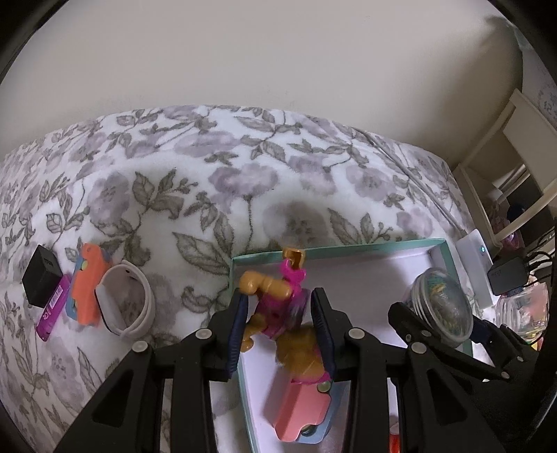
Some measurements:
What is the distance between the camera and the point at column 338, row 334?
78 millimetres.
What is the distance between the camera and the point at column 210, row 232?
181 millimetres.
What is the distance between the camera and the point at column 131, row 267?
141 millimetres.
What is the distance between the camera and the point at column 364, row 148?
278 millimetres.
